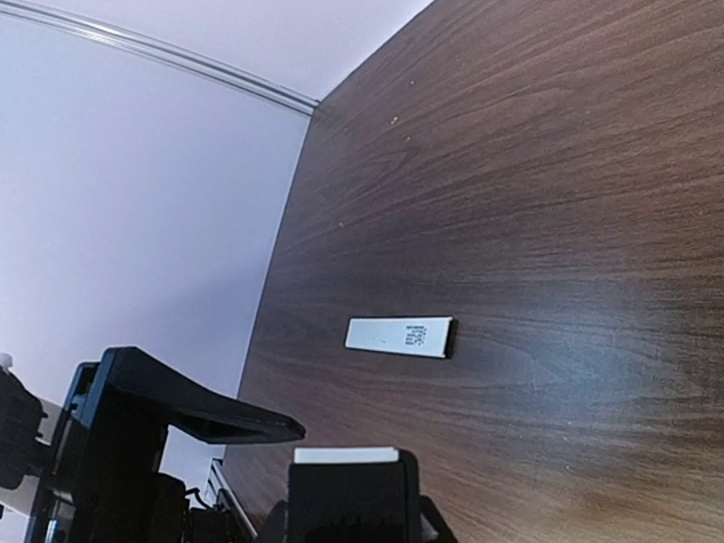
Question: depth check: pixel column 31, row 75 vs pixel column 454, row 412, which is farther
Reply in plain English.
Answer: As for pixel column 31, row 75 and pixel column 454, row 412, the farther away is pixel column 31, row 75.

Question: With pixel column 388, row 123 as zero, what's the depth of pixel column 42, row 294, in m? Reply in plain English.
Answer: Relative to pixel column 388, row 123, pixel column 42, row 294 is further back by 0.134 metres.

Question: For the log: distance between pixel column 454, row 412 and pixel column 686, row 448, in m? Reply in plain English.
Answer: As the crow flies, pixel column 454, row 412 to pixel column 686, row 448 is 0.158 metres.

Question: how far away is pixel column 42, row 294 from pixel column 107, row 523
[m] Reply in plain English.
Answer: The real-world distance between pixel column 107, row 523 and pixel column 42, row 294 is approximately 0.675 metres.

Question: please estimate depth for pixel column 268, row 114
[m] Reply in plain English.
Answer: The distance from the camera to pixel column 268, row 114 comes out to 0.856 metres.

